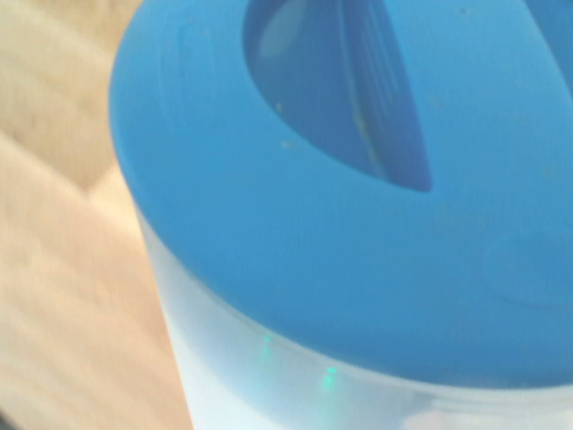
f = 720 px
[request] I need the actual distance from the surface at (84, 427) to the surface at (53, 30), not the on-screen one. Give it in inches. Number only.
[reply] 12.1
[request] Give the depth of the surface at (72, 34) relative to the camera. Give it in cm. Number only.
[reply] 57.3
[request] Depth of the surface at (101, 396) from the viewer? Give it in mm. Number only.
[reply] 484
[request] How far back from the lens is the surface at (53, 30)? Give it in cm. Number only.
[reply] 57.7
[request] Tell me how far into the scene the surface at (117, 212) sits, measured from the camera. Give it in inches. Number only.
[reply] 20.5
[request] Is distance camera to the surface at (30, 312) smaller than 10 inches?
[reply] No.
